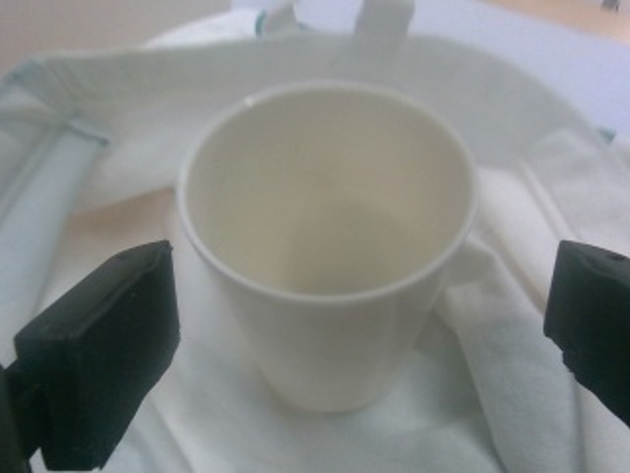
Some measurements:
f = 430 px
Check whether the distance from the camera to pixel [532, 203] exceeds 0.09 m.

Yes.

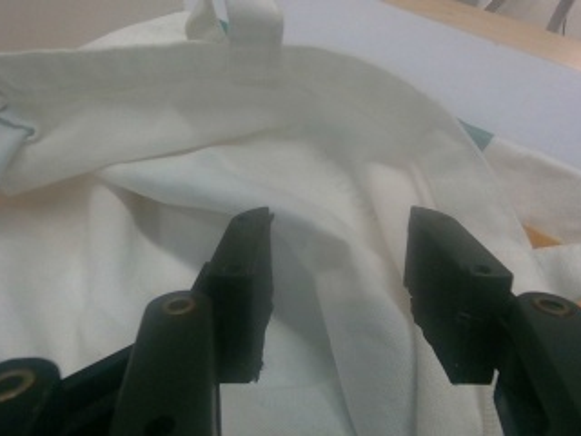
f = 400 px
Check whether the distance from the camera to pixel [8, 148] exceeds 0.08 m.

Yes.

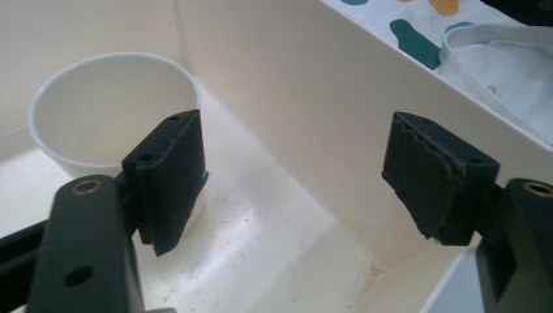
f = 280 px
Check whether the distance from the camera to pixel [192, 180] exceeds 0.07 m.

Yes.

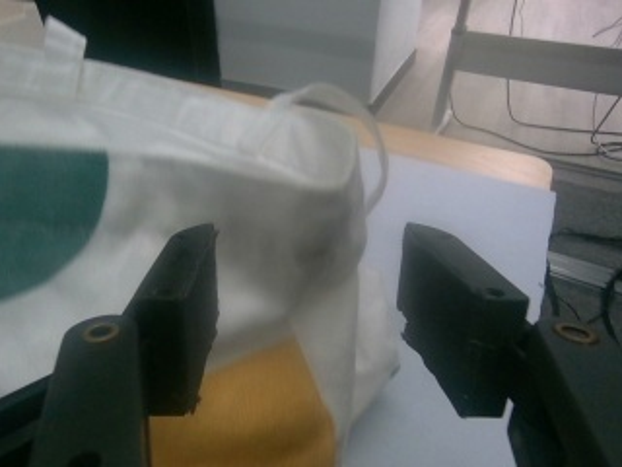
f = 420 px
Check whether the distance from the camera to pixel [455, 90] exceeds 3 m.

No.

